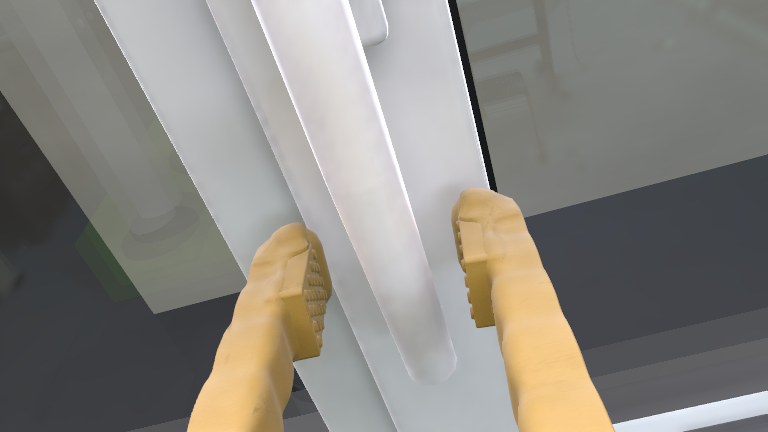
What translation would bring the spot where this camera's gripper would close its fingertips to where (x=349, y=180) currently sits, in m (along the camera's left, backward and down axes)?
(0.009, 0.044, -0.017)

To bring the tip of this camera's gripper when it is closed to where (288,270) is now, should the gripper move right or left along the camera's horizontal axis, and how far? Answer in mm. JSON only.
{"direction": "left", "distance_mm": 26}

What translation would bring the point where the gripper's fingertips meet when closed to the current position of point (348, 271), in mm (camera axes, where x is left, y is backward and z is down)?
(14, -35, 9)

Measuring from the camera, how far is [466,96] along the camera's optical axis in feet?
0.580

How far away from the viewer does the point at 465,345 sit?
231 mm

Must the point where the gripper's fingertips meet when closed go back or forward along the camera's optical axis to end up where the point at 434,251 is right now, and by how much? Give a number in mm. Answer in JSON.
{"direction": "forward", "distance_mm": 32}

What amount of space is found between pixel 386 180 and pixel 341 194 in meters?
0.010

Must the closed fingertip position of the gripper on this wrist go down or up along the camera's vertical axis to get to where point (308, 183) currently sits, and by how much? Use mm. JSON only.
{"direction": "up", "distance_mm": 20}

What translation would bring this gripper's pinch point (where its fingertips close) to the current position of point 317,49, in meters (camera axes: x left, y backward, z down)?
(0.014, 0.060, -0.041)

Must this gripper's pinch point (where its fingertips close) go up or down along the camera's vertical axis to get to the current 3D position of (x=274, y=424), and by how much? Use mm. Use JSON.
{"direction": "down", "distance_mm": 27}

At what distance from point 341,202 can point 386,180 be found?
1.1 cm

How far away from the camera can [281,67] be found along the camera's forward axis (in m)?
0.119

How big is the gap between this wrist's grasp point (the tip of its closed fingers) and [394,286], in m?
0.026

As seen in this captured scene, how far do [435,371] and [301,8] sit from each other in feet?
0.343

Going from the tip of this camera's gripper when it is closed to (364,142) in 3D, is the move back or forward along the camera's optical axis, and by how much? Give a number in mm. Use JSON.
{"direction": "back", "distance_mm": 48}

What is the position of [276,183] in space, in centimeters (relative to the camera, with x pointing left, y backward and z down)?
(3.8, -21.5, -1.2)

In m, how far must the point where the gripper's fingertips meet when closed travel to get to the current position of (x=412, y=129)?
0.037

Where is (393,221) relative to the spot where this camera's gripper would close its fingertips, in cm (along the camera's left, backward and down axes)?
(0.0, 3.6, -0.9)

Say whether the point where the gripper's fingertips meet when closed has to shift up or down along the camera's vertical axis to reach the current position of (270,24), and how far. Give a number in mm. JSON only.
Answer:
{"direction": "up", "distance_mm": 46}

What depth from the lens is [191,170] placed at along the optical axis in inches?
8.29
